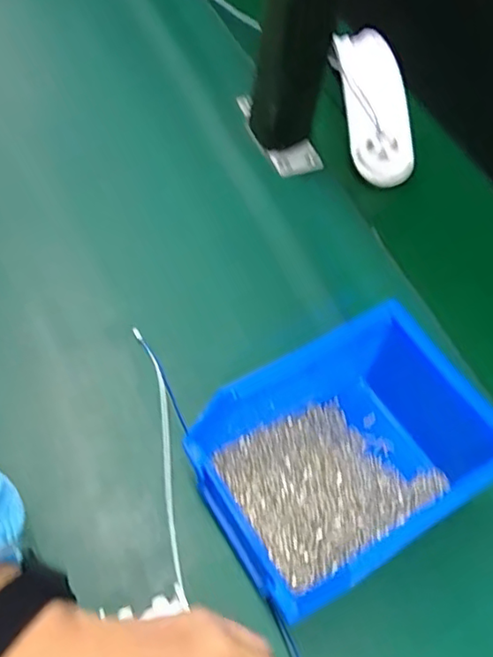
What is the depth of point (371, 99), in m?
0.507
